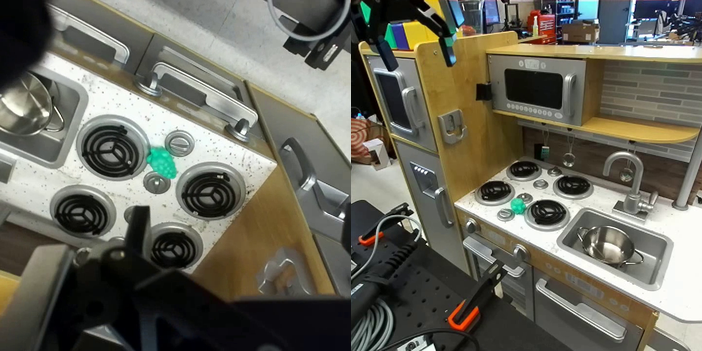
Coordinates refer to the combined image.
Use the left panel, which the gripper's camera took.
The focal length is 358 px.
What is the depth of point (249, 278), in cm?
60.2
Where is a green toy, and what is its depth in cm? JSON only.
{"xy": [162, 163], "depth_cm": 62.5}
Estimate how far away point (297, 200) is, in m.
0.573
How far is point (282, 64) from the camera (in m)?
1.114
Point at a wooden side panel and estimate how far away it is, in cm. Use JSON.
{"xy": [259, 224], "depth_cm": 64.0}
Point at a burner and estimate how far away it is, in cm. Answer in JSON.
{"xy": [112, 153], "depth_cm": 65.4}
